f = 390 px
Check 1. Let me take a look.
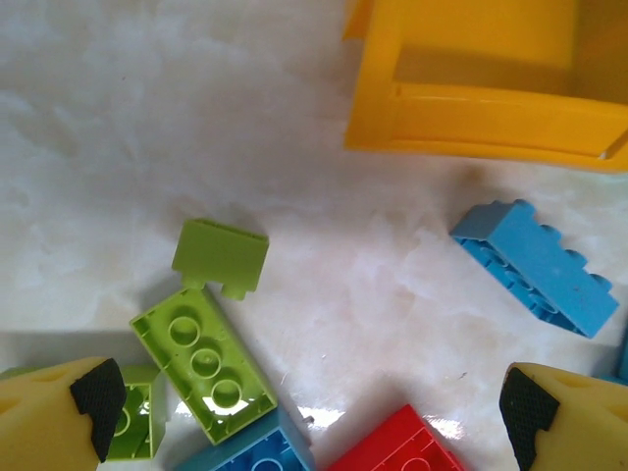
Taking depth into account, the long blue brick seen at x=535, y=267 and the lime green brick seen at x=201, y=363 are 14.3 cm apart.
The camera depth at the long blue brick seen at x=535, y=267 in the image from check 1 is 15.2 cm.
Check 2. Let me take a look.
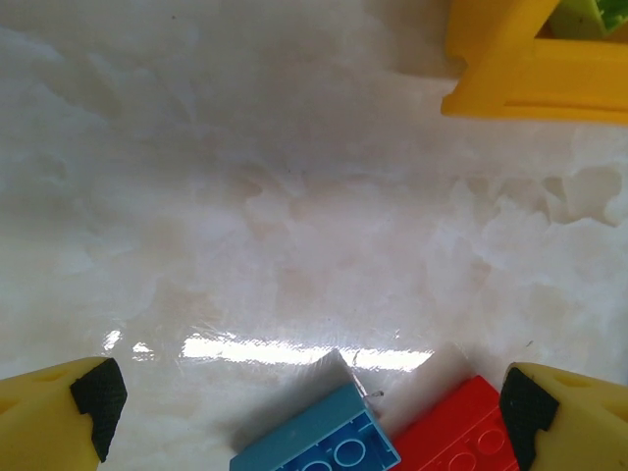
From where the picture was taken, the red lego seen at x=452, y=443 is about 16.0 cm away.
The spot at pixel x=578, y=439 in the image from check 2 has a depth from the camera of 6.9 cm.
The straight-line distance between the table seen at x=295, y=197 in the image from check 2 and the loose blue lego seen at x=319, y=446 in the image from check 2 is 10.0 cm.
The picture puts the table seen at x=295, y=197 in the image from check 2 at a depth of 15.1 cm.
